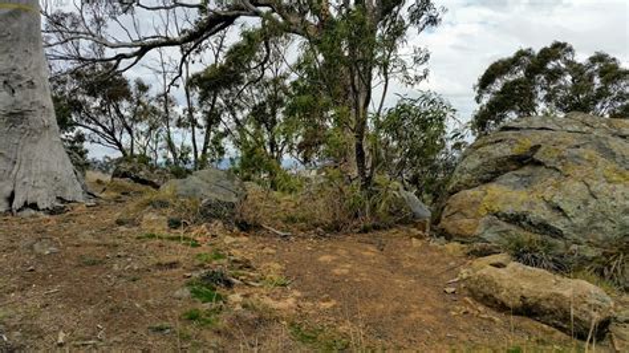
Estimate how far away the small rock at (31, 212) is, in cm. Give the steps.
Opposite edges: (15, 214), (44, 214)
True size ≈ 30.8 cm
Size in the image = 44 - 15 = 29 px
Focal length ≈ 570 px
Distance = focal length * true size / size in the image = 570 * 30.8 / 29 = 605.4 cm
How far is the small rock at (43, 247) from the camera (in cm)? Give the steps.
Opposite edges: (31, 246), (57, 246)
True size ≈ 21.5 cm
Size in the image = 57 - 31 = 26 px
Distance = focal length * true size / size in the image = 570 * 21.5 / 26 = 471.3 cm
